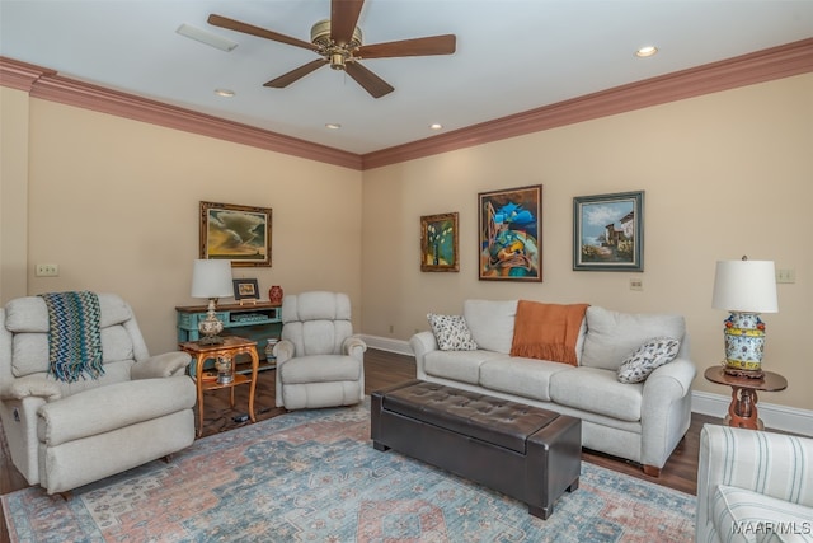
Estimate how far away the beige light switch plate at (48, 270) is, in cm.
396.7
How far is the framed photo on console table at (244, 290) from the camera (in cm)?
522.5
